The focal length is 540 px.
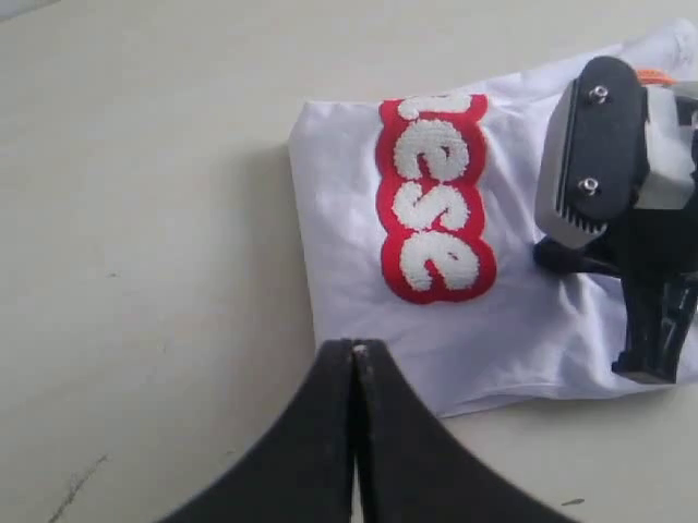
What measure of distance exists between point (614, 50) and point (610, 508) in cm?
32.1

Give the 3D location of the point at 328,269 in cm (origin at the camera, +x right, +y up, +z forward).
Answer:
(-1.1, -2.0, 33.1)

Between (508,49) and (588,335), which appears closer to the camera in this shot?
(588,335)

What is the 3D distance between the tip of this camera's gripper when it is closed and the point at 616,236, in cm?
16.0

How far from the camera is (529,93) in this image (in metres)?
0.389

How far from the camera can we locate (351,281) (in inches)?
12.86

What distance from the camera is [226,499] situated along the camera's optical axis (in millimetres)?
63

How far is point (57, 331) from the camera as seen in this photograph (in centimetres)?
33.6

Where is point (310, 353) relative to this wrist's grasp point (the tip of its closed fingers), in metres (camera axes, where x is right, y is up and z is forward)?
(-0.025, -0.042, 0.220)

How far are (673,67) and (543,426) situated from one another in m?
0.289

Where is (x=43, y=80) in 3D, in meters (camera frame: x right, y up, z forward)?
(-0.220, 0.114, 0.393)

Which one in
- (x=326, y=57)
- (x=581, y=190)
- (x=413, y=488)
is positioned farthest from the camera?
(x=326, y=57)

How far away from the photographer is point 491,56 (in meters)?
0.416

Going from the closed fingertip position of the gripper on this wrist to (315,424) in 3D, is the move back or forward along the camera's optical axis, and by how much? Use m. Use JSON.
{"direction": "back", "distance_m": 0.038}

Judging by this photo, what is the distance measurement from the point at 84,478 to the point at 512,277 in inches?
10.83

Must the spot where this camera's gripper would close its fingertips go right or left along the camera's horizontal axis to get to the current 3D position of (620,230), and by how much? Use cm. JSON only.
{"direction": "right", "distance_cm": 11.3}

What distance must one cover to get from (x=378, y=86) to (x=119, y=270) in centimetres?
22.5

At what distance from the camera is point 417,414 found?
0.278ft

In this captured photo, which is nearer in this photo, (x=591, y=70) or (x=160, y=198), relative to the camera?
(x=591, y=70)

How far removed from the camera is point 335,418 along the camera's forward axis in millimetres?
84

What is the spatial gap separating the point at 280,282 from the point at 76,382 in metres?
0.135

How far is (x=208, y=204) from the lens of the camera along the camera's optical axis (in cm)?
36.8

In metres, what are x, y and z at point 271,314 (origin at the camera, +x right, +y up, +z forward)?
(-0.049, -0.050, 0.346)

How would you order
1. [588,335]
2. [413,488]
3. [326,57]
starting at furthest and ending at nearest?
1. [326,57]
2. [588,335]
3. [413,488]

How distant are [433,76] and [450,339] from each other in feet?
0.665

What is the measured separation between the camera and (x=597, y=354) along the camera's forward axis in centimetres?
30.9
